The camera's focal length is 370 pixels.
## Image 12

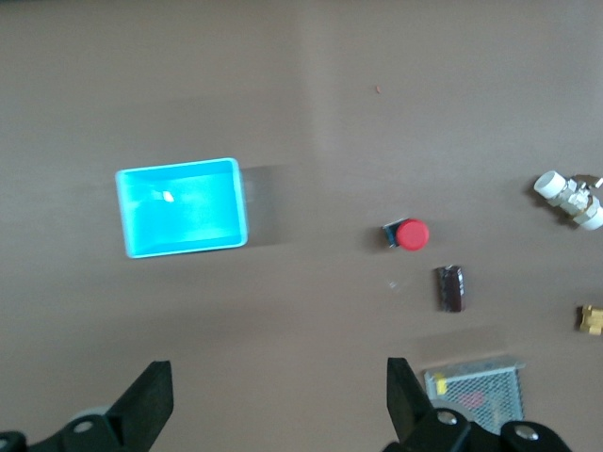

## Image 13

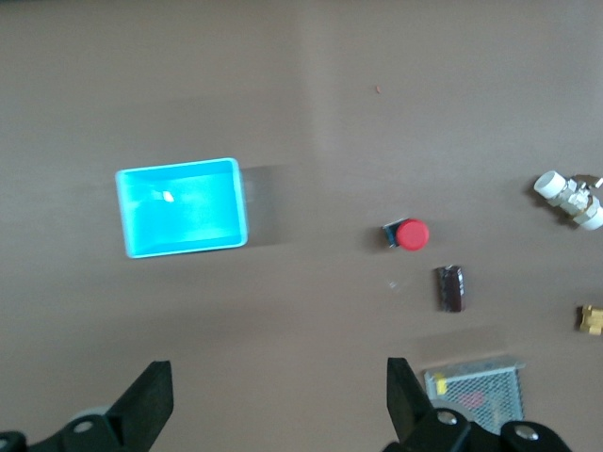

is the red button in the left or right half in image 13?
Right.
